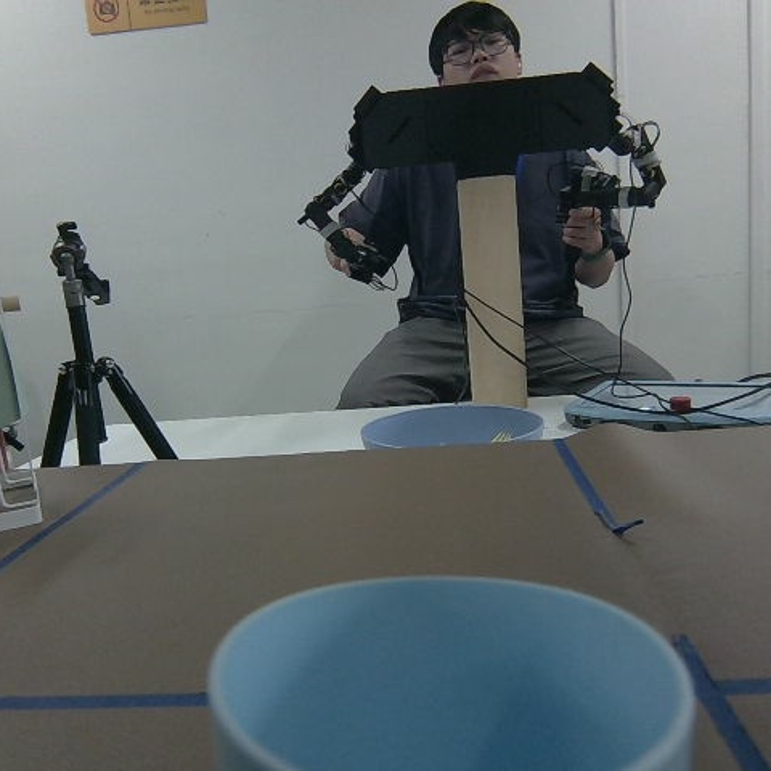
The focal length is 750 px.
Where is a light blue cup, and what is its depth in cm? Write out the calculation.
Position in the image: (445, 424)
Edges: (361, 430), (542, 418)
Size in the image = √((542 - 361)² + (430 - 418)²) = 181 px
Physical size ≈ 19.9 cm
Distance = focal length × physical size / size in the image = 750 × 19.9 / 181 = 82.5 cm
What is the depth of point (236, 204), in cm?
253.8
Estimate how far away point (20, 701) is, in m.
0.336
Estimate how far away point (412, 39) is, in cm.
242.4
